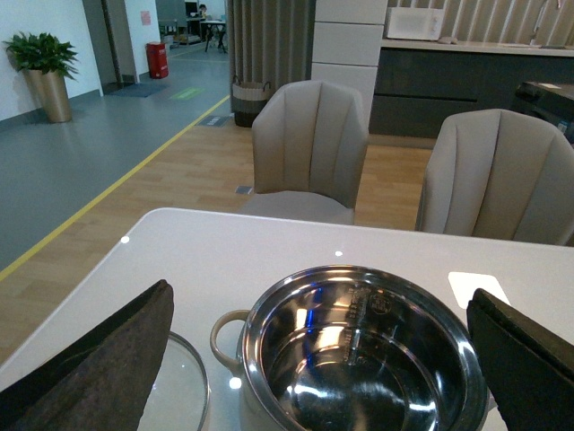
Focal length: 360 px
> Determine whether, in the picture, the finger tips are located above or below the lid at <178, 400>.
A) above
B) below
A) above
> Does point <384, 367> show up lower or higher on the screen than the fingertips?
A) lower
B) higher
A) lower
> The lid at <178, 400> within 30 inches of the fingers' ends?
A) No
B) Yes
B) Yes
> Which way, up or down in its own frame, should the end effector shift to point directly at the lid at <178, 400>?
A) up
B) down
B) down
